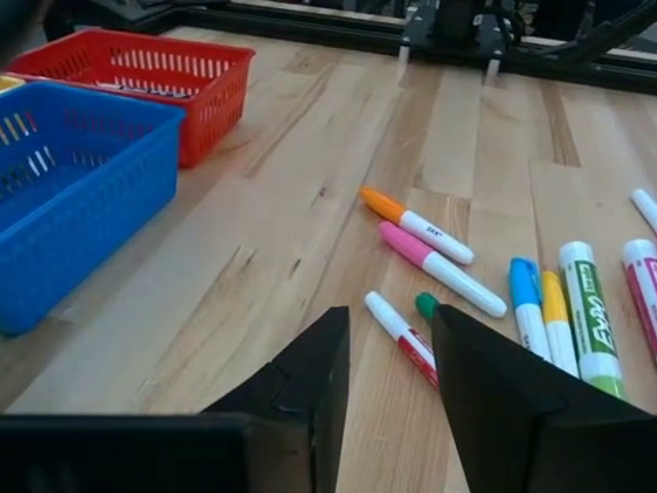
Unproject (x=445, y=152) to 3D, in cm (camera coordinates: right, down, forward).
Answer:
(9.7, -7.7, 36.1)

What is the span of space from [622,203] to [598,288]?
128 millimetres

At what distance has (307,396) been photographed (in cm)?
6.3

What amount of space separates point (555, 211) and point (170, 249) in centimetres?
25.4

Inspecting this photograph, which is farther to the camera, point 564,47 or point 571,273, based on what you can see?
point 564,47

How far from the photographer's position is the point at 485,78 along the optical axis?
0.50m

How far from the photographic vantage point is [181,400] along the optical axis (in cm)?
18.7

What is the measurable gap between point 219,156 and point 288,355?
290mm

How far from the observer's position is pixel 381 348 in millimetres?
210

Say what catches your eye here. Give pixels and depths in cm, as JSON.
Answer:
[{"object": "baskets", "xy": [52, 152], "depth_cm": 30.9}, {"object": "markers", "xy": [585, 315], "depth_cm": 20.7}]

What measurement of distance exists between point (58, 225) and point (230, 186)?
0.415ft

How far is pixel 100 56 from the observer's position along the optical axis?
391 mm

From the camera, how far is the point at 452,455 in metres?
0.17

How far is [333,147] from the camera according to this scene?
0.36m

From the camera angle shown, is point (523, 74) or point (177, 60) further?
point (523, 74)

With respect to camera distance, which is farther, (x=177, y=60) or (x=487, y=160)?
(x=177, y=60)

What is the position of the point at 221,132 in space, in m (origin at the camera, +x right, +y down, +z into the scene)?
(-0.083, -0.089, 0.352)

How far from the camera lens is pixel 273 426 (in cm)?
4.1
